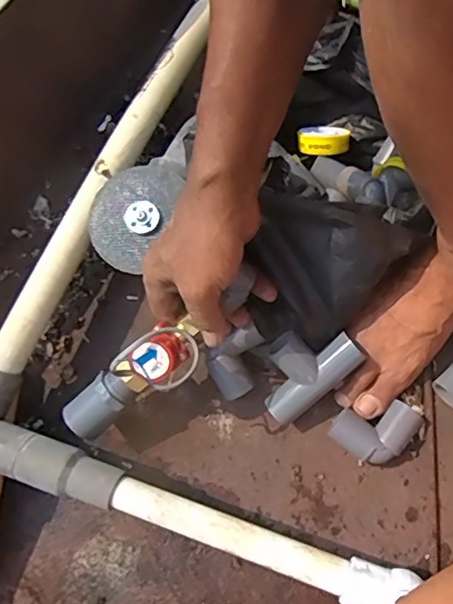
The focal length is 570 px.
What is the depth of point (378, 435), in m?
0.535
